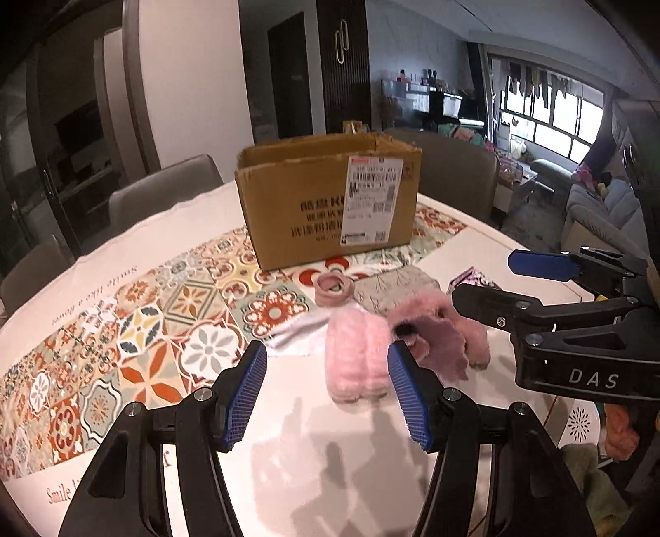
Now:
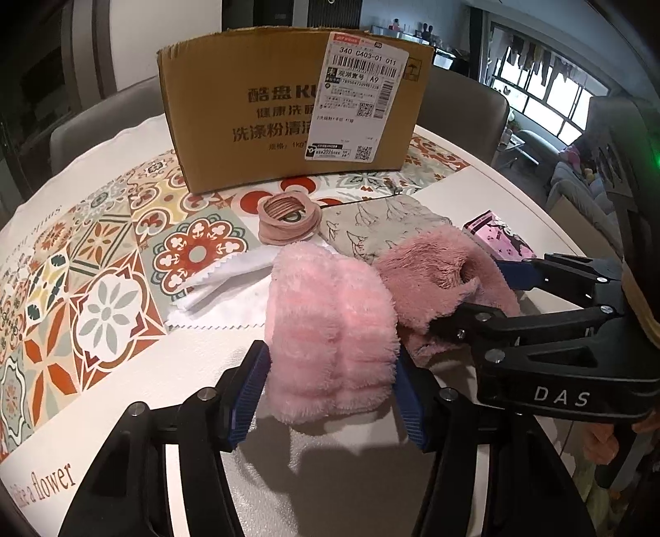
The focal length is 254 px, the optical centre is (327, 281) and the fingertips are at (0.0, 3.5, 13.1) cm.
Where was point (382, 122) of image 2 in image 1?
[390, 213]
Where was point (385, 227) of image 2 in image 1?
[394, 291]
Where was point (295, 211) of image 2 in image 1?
[338, 284]
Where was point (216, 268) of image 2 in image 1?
[291, 323]
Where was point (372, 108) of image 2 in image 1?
[382, 205]
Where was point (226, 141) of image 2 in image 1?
[287, 236]
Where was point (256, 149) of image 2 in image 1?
[307, 241]
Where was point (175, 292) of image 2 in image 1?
[263, 337]
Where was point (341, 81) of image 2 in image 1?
[360, 190]
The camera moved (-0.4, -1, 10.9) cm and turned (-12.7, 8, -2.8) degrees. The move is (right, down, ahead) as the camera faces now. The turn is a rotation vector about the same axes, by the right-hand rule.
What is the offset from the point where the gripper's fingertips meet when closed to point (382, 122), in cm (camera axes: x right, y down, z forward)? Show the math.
Same point in image 1: (390, 213)
Lens distortion: too large to triangulate
Estimated depth: about 20.2 cm
Right of the camera: about 5.2 cm
Down from the camera: about -15.0 cm
From the fingertips = (right, down, depth) - fingertips = (5.2, -15.0, 20.2) - (0.0, 3.5, 13.1) = (5.2, -18.5, 7.1) cm
Between the fingers? no
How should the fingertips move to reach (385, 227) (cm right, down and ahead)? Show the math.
Same point in image 1: (394, 291)
Lens distortion: small
With the camera's turn undone = (394, 291) rotated by (12.7, -8, 2.8) degrees = (359, 237)
Shift in x = 359 - 385 = -26 px
Pixels from centre = 359 - 327 = 32 px
Depth = (focal length * move right - pixels from centre * move ahead) / shift = (254 * (-0.4) - 32 * 10.9) / (-26) = (-101.6 - 348.8) / (-26) = -450.4 / (-26) = 17.3 cm
Right of the camera: about 4.1 cm
Down from the camera: about -3.7 cm
From the fingertips = (right, down, depth) - fingertips = (4.1, -3.7, 17.3) - (0.0, 3.5, 13.1) = (4.1, -7.2, 4.2) cm
Between the fingers? no
